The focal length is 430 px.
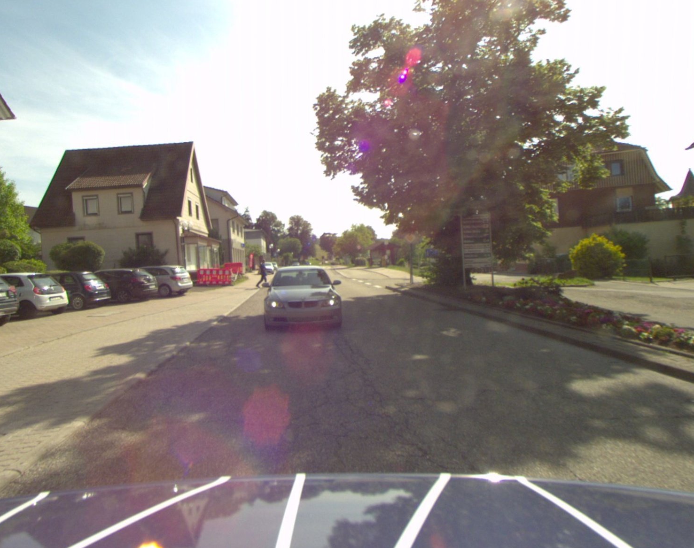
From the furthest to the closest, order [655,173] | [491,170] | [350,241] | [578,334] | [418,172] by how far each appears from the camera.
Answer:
1. [350,241]
2. [655,173]
3. [491,170]
4. [418,172]
5. [578,334]

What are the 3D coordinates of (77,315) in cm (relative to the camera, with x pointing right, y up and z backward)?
(-977, -149, -1439)

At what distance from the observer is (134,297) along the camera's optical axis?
1742cm

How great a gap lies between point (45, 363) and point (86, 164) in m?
27.7

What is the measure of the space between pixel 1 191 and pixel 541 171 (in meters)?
41.0

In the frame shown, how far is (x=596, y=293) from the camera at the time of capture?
1768 centimetres

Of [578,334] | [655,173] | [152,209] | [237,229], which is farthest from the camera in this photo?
[237,229]

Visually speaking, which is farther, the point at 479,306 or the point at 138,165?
the point at 138,165

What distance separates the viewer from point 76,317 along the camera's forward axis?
13961 mm

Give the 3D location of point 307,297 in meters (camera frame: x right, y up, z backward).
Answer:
(-0.97, -0.51, -9.45)

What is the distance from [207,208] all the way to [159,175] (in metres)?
6.71

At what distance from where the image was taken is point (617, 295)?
16.8 m

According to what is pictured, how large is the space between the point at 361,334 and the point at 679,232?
3717 cm

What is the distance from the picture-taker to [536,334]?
8602 mm

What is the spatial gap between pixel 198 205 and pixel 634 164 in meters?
38.3

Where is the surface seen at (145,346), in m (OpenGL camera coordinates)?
(-4.27, -1.52, -8.60)

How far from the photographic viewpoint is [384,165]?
1689 cm

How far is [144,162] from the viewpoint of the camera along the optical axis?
97.6 feet

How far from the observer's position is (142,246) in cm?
2675

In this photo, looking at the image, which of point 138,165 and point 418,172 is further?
point 138,165

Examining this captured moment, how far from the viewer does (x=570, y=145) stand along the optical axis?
1399 centimetres

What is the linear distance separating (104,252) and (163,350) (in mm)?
17411

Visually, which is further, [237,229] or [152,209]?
[237,229]
